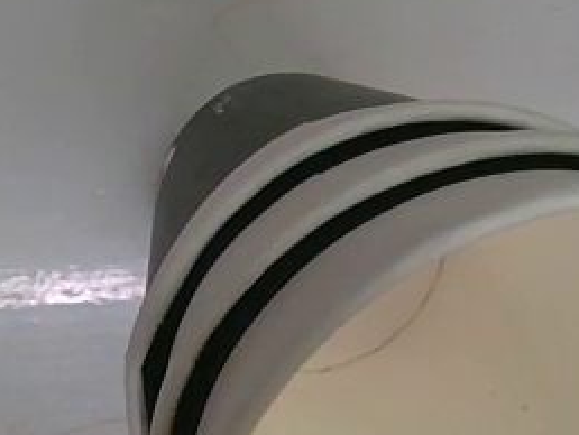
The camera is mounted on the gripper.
The spot at x=490, y=205 sits 85 millimetres from the camera.
Seen from the camera, the spot at x=72, y=75 lies at a depth of 212 millimetres.
How much farther the spot at x=72, y=202 is than the spot at x=205, y=241 from the camera: 100 millimetres.
The depth of the spot at x=577, y=102 is 245 millimetres.
The straight-line distance between the spot at x=490, y=205 and the spot at x=68, y=137 is 152 millimetres.
From where the picture was taken, the spot at x=84, y=357 is about 236 millimetres away.
